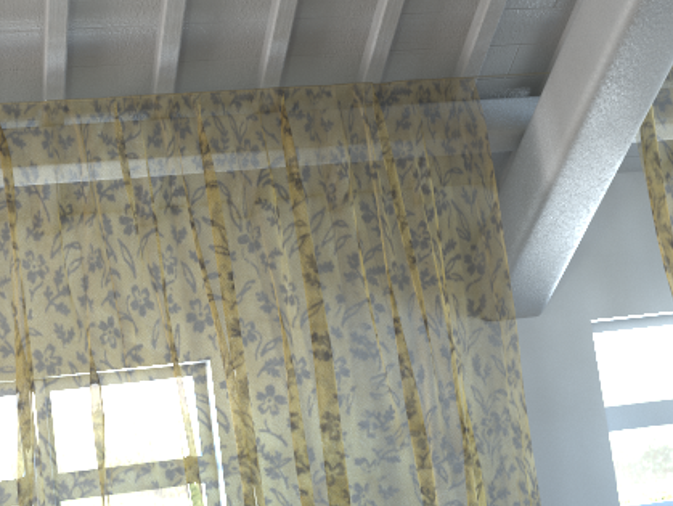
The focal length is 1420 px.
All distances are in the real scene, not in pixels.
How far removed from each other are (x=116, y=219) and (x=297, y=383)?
1.99 meters

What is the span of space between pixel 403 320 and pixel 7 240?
3112mm

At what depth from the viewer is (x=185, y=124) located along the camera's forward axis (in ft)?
36.6

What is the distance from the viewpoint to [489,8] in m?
5.59

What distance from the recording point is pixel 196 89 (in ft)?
18.6

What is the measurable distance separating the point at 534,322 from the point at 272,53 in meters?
1.95

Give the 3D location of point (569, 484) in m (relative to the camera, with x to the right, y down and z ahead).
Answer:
(1.05, 1.05, 6.53)

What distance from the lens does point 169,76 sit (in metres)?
5.47

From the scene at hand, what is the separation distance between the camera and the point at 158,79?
5467 mm

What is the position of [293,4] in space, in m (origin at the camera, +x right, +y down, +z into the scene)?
(-0.16, -0.93, 5.31)

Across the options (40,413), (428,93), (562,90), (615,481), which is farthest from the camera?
(428,93)

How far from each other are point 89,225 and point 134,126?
0.87m

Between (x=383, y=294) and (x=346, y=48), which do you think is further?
(x=383, y=294)

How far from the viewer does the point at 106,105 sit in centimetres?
1128

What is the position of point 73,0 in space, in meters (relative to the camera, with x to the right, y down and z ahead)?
(-0.95, -0.91, 5.11)

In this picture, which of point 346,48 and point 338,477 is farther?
point 338,477

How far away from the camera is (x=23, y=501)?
14815 mm

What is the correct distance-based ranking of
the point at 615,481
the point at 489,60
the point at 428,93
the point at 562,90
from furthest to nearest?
1. the point at 428,93
2. the point at 615,481
3. the point at 489,60
4. the point at 562,90

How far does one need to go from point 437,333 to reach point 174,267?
7.04 feet

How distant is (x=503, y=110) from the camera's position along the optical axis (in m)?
6.02

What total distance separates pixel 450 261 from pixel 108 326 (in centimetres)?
272

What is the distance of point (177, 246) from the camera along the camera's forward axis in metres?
10.8

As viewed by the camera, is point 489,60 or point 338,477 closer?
point 489,60
